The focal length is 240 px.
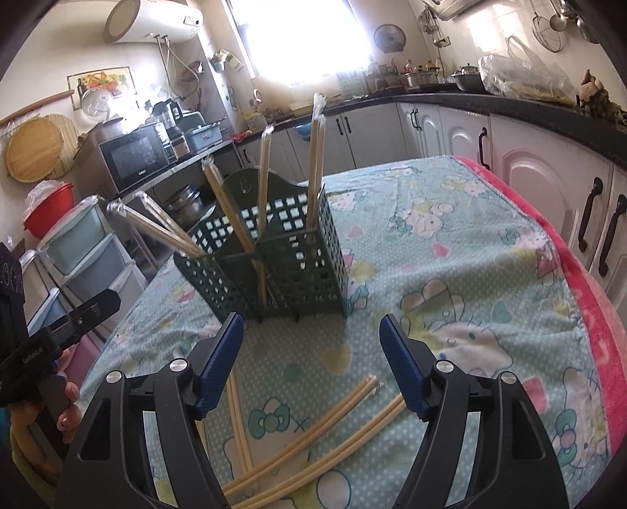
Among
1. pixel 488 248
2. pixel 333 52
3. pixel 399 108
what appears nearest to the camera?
pixel 488 248

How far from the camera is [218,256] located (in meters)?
0.231

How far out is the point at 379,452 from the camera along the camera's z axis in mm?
126

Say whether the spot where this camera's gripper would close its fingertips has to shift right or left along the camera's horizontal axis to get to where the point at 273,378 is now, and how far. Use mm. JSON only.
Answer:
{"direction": "left", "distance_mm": 38}

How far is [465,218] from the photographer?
31.0cm

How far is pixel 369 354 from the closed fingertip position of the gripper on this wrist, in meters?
0.103

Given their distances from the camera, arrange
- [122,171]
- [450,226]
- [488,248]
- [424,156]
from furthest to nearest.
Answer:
[424,156], [122,171], [450,226], [488,248]

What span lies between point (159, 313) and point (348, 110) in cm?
165.3

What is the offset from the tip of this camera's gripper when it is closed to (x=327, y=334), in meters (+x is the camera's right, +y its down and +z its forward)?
(0.014, 0.042, 0.108)

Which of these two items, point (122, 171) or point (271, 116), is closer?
point (122, 171)

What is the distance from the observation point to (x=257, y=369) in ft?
0.735

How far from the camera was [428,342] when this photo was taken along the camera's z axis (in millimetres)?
191

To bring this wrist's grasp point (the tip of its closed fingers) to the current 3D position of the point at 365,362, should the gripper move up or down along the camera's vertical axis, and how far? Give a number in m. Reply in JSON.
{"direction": "down", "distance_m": 0.057}

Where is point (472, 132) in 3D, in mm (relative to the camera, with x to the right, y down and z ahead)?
(472, -369, 521)

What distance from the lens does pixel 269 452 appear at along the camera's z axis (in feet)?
0.486

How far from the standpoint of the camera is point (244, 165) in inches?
69.95

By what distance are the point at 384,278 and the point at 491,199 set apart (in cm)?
26.6

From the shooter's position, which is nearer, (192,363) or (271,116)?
(192,363)

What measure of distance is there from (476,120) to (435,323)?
1.997 ft

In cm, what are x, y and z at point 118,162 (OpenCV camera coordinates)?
(-85.1, -41.8, 73.8)

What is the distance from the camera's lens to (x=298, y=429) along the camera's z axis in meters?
0.161

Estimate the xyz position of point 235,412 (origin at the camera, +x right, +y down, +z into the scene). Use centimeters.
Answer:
(-7.2, 14.7, 18.6)

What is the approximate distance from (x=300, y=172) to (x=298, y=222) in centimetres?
162.7

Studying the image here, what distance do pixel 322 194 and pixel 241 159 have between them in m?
1.767

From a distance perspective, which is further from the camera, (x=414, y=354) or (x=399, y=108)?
(x=399, y=108)

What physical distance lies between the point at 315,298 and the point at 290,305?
0.100 ft

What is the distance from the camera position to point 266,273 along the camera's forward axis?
240 millimetres
